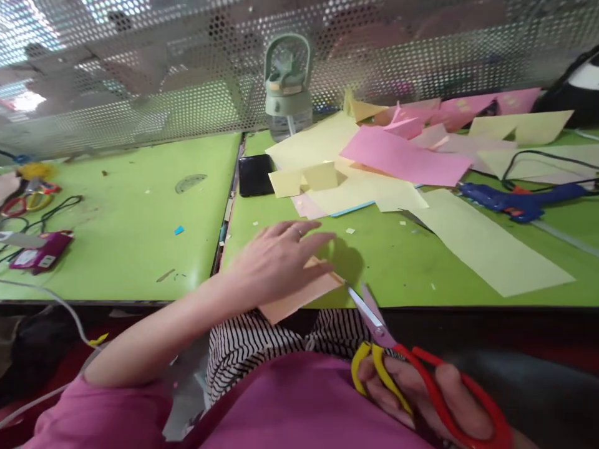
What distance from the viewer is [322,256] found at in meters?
0.306

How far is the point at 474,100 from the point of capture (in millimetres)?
461

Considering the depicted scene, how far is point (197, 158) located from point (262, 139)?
191 millimetres

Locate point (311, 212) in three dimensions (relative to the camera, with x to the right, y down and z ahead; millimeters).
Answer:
(19, -27, 355)

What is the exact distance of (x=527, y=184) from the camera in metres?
0.367

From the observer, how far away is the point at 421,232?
1.064 ft

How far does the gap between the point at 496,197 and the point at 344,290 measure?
290 mm

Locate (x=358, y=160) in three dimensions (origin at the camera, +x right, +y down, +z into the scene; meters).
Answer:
(0.111, -0.164, 0.402)

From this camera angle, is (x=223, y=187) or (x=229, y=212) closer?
(x=229, y=212)

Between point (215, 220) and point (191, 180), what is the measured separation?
0.585ft

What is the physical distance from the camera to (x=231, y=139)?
0.520 meters

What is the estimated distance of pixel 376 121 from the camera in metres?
0.481

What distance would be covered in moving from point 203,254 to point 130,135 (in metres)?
0.704

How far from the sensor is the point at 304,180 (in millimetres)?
388

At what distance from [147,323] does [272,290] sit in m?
0.141

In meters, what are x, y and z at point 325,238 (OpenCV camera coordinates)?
(0.028, 0.021, 0.230)

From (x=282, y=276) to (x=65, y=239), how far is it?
0.524 meters

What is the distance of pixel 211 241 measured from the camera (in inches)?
12.97

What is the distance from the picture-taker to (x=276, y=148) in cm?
46.8
